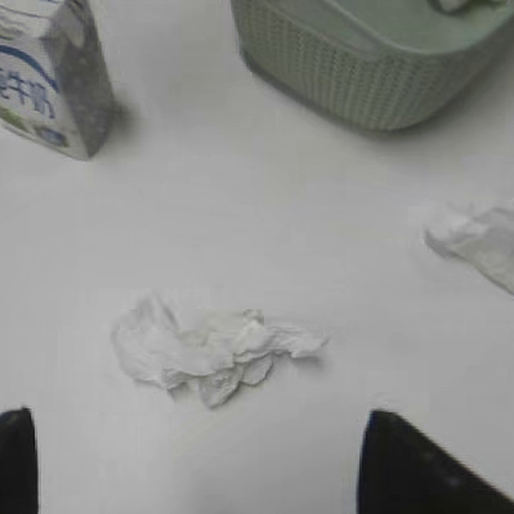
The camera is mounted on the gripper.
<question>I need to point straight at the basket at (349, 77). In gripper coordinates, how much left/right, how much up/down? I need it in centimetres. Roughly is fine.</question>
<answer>8 cm to the right, then 6 cm up</answer>
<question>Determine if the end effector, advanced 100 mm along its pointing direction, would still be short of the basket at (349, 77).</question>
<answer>yes</answer>
